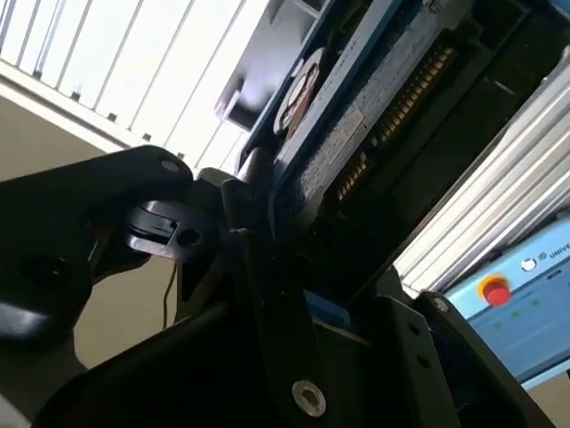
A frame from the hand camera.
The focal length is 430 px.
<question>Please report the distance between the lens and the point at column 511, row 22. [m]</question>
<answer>0.083</answer>
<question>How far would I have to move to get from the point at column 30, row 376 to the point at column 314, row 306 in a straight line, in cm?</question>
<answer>6.2</answer>
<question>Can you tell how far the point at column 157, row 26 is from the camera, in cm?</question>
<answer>40.1</answer>
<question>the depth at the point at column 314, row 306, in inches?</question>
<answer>4.1</answer>
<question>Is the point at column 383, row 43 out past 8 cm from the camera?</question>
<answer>Yes</answer>
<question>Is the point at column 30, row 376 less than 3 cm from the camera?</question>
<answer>No</answer>
